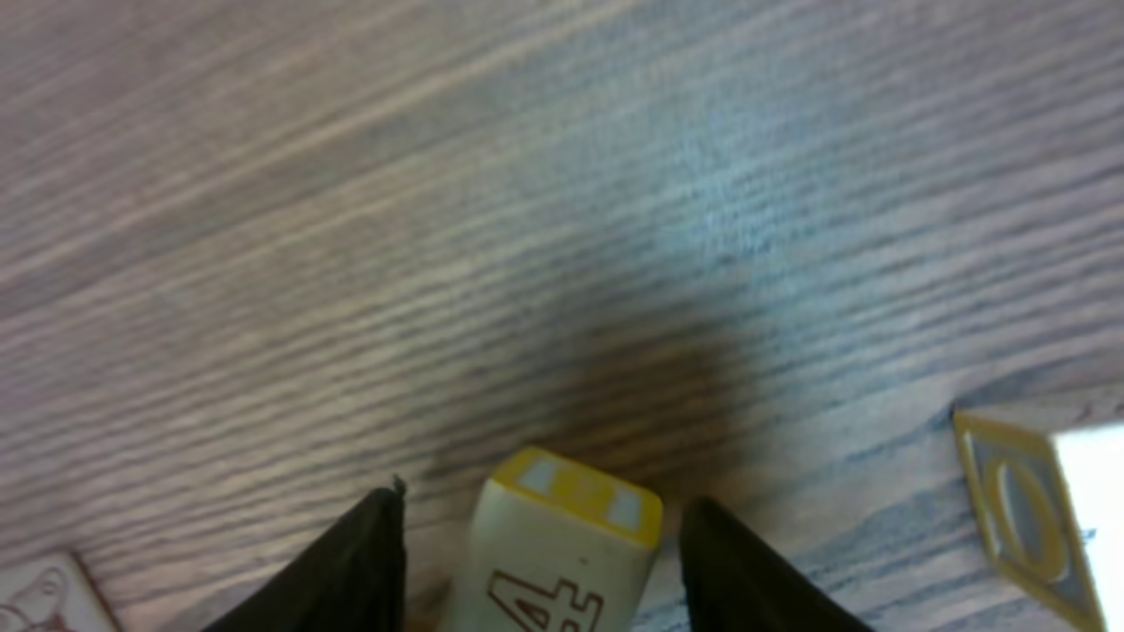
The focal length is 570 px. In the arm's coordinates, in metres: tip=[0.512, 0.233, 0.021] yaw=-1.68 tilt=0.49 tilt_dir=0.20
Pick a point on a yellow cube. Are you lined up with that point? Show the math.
Yellow cube: at (564, 534)
Where the gripper would land: (555, 522)
Error right in the picture ≈ 0.003 m
Error up in the picture ≈ 0.000 m
Picture right, in the arm's axes = (cos(yaw), sin(yaw)) = (cos(-1.68), sin(-1.68)) = (-0.109, -0.994)
Picture up, in the arm's axes = (-sin(yaw), cos(yaw)) = (0.994, -0.109)
Move = error right × picture right + error up × picture up = 0.003 × (-0.109, -0.994) + 0.000 × (0.994, -0.109) = (0.000, -0.003) m
Goal = tip + move = (0.512, 0.233) + (0.000, -0.003) = (0.512, 0.230) m
Length of the move = √(0.000² + (-0.003)²) = 0.003 m
Lined up (within 0.02 m)? 0.003 < 0.02, so yes
